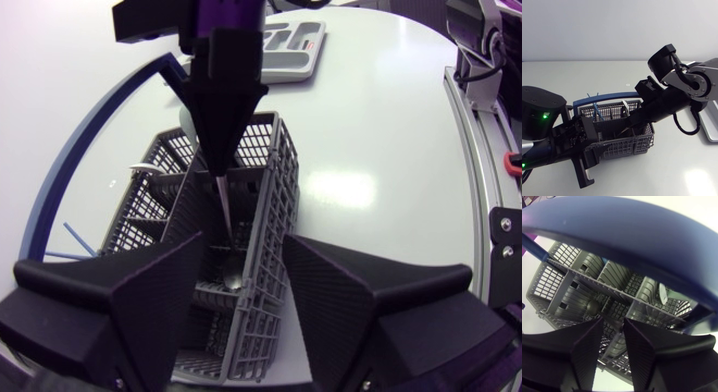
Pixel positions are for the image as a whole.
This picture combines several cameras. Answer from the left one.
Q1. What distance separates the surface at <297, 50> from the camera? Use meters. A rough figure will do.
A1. 0.44 meters, roughly.

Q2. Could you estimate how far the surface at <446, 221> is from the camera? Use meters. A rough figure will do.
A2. 0.22 meters from the camera.

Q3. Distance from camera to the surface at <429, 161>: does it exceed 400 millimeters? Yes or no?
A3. no

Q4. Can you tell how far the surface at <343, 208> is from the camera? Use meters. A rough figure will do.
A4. Roughly 0.27 meters from the viewpoint.

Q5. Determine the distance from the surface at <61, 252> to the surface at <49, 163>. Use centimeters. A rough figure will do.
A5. Estimated: 30 centimeters.

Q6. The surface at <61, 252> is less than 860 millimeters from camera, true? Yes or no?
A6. yes

